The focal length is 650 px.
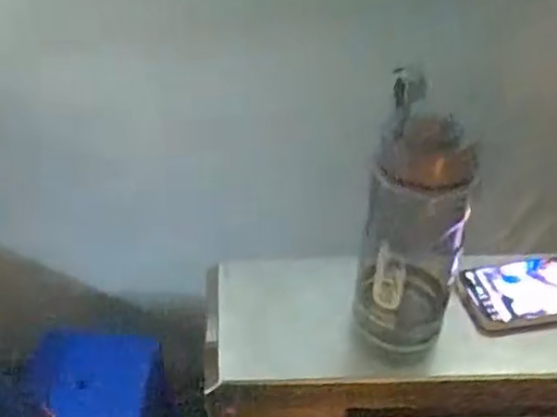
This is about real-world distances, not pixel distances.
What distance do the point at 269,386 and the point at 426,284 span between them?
20.4cm

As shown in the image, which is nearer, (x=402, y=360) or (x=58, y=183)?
(x=402, y=360)

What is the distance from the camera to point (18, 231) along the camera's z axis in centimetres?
142.8

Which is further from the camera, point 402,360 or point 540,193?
point 540,193

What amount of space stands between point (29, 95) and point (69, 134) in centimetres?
14.8

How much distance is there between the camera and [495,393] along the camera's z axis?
0.662 m

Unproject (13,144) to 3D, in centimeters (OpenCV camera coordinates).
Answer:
(-51.8, -12.5, 121.7)

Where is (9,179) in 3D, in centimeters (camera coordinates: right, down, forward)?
(-56.1, -5.9, 129.9)

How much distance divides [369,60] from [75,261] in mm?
1080

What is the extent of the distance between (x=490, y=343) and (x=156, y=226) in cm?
91.0

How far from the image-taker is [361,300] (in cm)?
64.6

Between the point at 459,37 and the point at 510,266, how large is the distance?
0.284 meters

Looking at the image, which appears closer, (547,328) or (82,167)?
(547,328)

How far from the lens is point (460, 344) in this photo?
66.4 cm

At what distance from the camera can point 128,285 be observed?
1.533m

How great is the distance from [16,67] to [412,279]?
67.8 centimetres

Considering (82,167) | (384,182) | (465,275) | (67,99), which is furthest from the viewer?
(82,167)

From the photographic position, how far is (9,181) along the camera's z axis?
1.304 metres

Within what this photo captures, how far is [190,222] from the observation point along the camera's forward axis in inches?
55.53

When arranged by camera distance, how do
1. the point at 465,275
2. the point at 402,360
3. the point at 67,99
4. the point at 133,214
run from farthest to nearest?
the point at 133,214
the point at 67,99
the point at 465,275
the point at 402,360

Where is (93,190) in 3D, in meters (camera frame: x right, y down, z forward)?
(-0.380, -0.038, 1.300)

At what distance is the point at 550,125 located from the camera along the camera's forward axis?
0.711m

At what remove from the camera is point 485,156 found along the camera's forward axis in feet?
2.446
